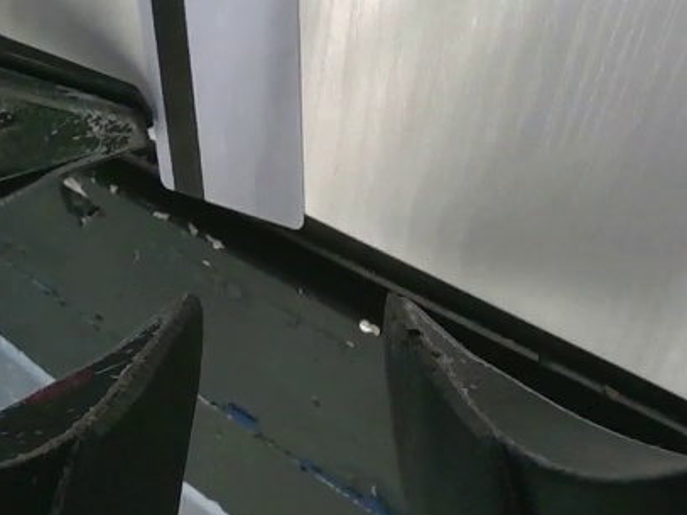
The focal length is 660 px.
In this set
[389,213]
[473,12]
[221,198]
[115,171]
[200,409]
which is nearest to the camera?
[473,12]

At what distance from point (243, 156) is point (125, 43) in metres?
0.050

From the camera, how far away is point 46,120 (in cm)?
17.0

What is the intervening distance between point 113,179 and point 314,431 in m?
0.104

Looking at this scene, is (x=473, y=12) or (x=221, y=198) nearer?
(x=473, y=12)

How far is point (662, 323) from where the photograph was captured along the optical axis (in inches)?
5.24

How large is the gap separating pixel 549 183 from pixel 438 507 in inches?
2.69

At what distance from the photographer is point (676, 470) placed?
43mm

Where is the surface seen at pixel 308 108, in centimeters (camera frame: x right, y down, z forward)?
(-0.9, -3.6, 15.8)

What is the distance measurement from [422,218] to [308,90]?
0.041 m

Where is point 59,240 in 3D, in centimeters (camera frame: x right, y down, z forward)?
(-10.7, -0.6, 24.4)

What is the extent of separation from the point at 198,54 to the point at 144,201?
0.059 meters

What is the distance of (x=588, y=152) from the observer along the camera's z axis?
126 millimetres

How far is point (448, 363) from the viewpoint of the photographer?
0.104 metres

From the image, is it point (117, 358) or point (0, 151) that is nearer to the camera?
point (117, 358)

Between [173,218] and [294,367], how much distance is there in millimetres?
59

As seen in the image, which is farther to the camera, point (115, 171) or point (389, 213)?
point (115, 171)

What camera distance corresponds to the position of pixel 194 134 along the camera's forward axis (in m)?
0.184

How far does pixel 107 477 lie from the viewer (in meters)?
0.075

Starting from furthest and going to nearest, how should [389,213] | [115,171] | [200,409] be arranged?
[200,409]
[115,171]
[389,213]

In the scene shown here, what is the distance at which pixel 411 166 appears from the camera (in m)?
0.149

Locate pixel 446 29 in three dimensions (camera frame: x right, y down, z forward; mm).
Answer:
(20, -45, 131)

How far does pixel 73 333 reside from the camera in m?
0.264
